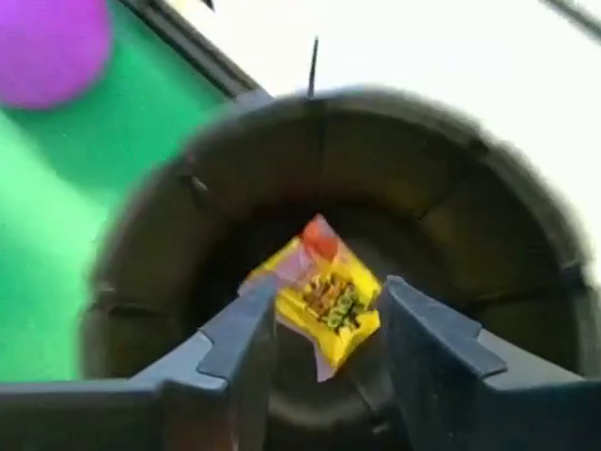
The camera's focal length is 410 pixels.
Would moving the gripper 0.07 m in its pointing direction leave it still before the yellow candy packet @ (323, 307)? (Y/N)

Y

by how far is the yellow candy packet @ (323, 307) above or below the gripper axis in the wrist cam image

down: 0.078 m

